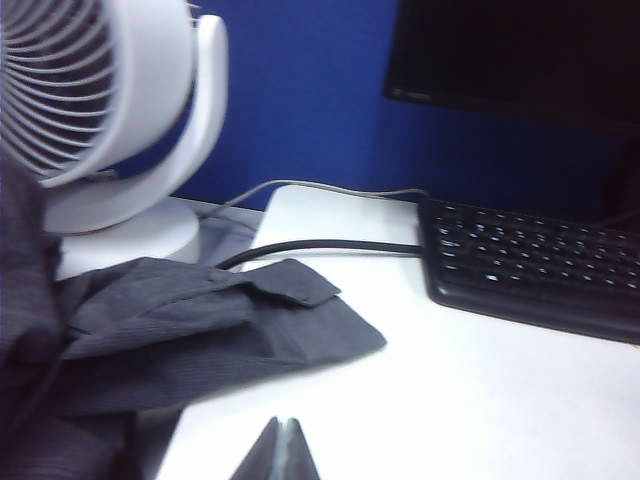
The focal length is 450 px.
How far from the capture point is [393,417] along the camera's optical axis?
0.802ft

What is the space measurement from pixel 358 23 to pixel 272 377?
362 millimetres

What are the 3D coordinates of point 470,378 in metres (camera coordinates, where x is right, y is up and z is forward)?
(0.087, -0.084, 0.280)

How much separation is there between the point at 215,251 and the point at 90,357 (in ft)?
0.867

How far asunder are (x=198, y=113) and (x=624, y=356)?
359mm

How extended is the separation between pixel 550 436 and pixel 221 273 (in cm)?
20.4

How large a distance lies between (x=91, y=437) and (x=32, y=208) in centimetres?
11.4

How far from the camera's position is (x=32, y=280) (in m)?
0.187

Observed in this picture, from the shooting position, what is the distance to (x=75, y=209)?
34.0 cm

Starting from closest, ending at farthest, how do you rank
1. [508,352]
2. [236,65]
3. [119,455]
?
[119,455], [508,352], [236,65]

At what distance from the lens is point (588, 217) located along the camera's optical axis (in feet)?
1.820

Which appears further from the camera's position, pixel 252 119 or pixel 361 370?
pixel 252 119

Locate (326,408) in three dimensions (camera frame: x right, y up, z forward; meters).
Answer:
(-0.001, -0.089, 0.243)

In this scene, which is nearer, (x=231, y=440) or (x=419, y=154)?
(x=231, y=440)

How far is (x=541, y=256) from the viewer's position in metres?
0.388

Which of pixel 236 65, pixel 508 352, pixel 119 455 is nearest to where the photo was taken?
pixel 119 455

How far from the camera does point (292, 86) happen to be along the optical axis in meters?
0.492

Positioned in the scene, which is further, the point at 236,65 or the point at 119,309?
the point at 236,65

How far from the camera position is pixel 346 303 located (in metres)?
0.322

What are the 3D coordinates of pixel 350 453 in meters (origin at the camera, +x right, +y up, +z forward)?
(0.011, -0.103, 0.221)

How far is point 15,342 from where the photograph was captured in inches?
6.22

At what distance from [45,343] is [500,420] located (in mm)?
227

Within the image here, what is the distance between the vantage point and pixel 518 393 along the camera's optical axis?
0.275 metres
